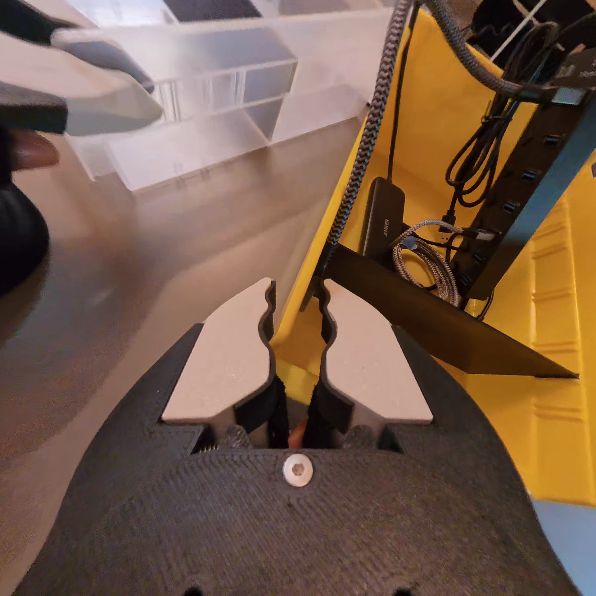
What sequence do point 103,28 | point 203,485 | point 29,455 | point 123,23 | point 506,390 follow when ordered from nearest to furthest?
1. point 203,485
2. point 103,28
3. point 29,455
4. point 506,390
5. point 123,23

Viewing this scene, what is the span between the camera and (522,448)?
0.17 metres

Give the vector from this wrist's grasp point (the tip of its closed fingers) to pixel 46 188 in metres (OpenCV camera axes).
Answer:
(-0.174, -0.067, 0.029)

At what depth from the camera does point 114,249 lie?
0.574 ft

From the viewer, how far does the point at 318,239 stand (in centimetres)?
11.6

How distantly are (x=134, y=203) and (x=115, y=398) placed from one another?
0.14m

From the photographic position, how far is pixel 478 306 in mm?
237

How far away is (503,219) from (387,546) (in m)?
0.22

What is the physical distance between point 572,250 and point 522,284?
39 millimetres

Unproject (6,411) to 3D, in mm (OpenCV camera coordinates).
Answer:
(-157, 61, 135)

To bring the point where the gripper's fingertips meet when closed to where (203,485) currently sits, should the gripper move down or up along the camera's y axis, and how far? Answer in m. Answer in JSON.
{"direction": "down", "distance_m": 0.044}

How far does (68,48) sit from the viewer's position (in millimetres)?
102

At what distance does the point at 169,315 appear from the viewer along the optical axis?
0.17 m

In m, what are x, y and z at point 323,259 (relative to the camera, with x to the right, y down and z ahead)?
(0.013, -0.020, 0.126)

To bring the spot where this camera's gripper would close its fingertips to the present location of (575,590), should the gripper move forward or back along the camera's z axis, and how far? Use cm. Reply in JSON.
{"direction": "back", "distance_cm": 10.5}

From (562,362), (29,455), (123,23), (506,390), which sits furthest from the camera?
(123,23)

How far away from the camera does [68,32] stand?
0.10m

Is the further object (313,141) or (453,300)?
(313,141)

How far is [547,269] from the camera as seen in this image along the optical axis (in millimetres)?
206

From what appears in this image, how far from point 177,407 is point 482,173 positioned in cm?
25.8

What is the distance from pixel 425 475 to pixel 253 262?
17.8 centimetres

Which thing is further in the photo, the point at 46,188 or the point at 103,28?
the point at 46,188

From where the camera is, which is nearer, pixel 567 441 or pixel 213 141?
pixel 567 441

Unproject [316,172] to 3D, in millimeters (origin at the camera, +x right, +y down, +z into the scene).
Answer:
(19, -127, 253)

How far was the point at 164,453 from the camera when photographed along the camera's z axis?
0.06m

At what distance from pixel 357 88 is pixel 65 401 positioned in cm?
35.4

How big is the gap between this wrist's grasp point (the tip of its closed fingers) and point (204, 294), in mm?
80
